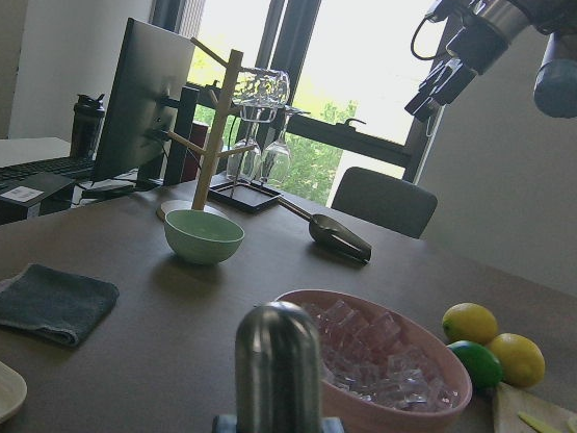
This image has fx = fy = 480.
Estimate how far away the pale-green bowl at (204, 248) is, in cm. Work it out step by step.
Real size ~ 11.8 cm
Opposite edges: (164, 230), (239, 245)
Size in the image = sqrt((239 - 164)**2 + (245 - 230)**2) = 76 px
Distance from the camera = focal length * real size / size in the image = 480 * 11.8 / 76 = 74.5 cm
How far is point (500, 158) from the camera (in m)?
2.124
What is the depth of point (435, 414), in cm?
38.2
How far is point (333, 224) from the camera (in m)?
1.035
